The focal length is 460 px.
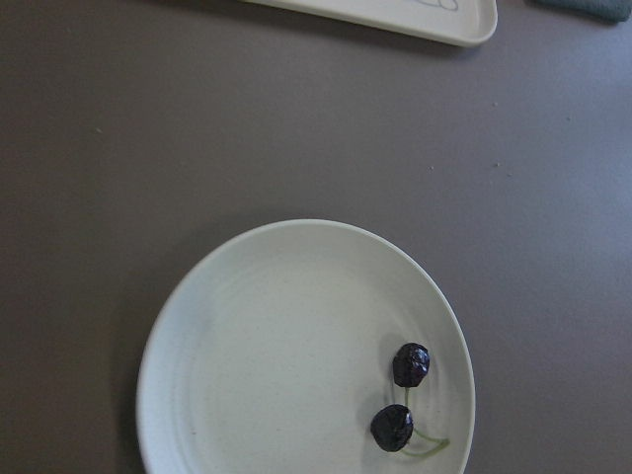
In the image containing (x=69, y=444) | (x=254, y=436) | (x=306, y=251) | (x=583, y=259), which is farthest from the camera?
(x=583, y=259)

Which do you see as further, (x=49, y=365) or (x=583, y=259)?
(x=583, y=259)

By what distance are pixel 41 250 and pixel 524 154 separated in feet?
1.111

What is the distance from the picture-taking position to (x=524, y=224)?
1.132 ft

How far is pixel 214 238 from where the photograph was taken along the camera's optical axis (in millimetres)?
264

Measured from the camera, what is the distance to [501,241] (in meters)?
0.334

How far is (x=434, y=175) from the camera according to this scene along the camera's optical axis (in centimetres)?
32.5

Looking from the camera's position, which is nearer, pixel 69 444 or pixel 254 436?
pixel 69 444

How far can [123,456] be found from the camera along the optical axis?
8.86 inches

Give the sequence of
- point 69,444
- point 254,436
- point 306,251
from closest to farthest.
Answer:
point 69,444
point 254,436
point 306,251

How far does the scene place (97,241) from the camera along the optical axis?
0.778 ft

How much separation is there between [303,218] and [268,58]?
10.6 cm

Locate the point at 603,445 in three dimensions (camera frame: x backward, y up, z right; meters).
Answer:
(-0.329, -0.149, 0.207)

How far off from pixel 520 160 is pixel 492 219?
6.2 centimetres

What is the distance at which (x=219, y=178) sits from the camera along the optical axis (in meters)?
0.267

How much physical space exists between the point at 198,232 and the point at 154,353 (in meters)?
0.069

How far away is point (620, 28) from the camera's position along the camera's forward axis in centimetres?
45.1

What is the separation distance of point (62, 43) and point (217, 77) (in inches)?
3.36

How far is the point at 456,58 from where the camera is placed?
0.365 m

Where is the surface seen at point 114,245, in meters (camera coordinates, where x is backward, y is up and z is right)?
(-0.240, -0.003, -0.106)

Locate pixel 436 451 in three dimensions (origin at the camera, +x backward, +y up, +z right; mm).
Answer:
(-274, -127, 72)

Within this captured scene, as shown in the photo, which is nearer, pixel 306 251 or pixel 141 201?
pixel 141 201

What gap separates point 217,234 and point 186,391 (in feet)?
0.284
